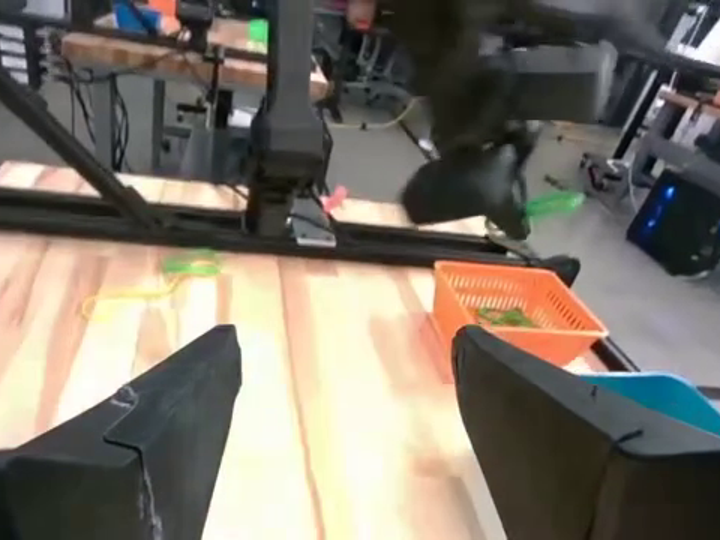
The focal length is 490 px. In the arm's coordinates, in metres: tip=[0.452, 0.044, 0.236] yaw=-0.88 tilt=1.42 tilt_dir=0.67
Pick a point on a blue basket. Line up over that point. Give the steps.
Blue basket: pixel (659, 390)
Going straight down, the gripper lands: below the picture
Offset right in the picture ≈ 0.330 m
Offset up in the picture ≈ 0.232 m
Picture right, in the arm's axes = (cos(yaw), sin(yaw)) = (cos(-0.88), sin(-0.88)) = (0.637, -0.771)
Picture up, in the arm's axes = (-sin(yaw), cos(yaw)) = (0.771, 0.637)
Move = offset right × picture right + offset up × picture up = 0.330 × (0.637, -0.771) + 0.232 × (0.771, 0.637) = (0.389, -0.107) m
Goal = tip + move = (0.452, 0.044) + (0.389, -0.107) = (0.841, -0.063) m
Length of the move = √(0.389² + (-0.107)²) = 0.403 m
Lined up before moving (within 0.02 m)? 0.403 ≥ 0.02, so no
